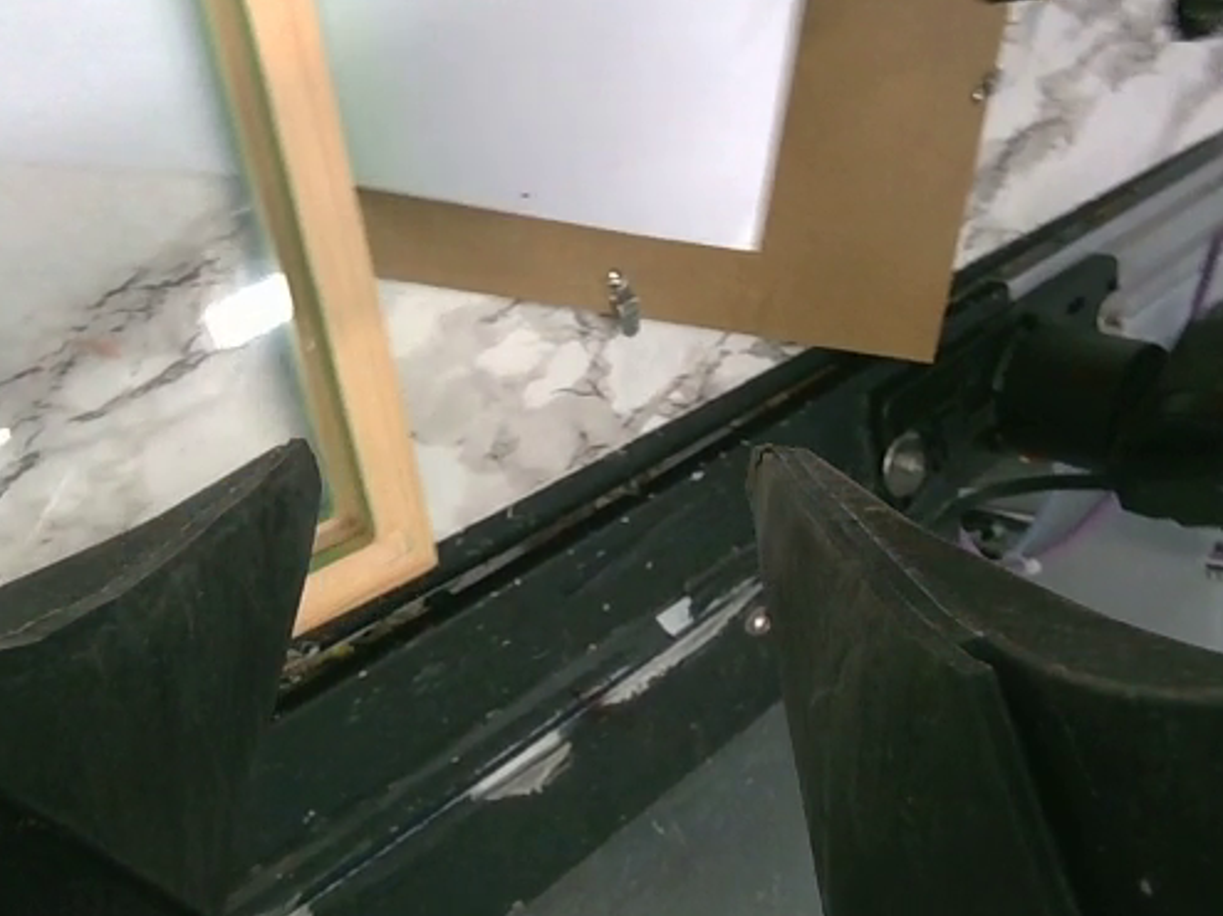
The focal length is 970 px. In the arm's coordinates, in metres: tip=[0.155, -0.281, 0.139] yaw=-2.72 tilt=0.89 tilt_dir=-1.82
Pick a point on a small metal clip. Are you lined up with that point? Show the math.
Small metal clip: pixel (622, 300)
Spot straight below the gripper: (258, 340)
Gap right in the picture ≈ 0.116 m
Gap up in the picture ≈ -0.002 m
Picture right, in the arm's axes = (cos(yaw), sin(yaw)) = (cos(-2.72), sin(-2.72)) = (-0.912, -0.409)
Picture up, in the arm's axes = (-sin(yaw), cos(yaw)) = (0.409, -0.912)
Move = gap right * picture right + gap up * picture up = 0.116 * (-0.912, -0.409) + (-0.002) * (0.409, -0.912) = (-0.107, -0.046) m
Goal = tip + move = (0.155, -0.281) + (-0.107, -0.046) = (0.048, -0.327) m
Length of the move = sqrt((-0.107)^2 + (-0.046)^2) = 0.116 m
Lined up (within 0.02 m)? 0.116 >= 0.02, so no
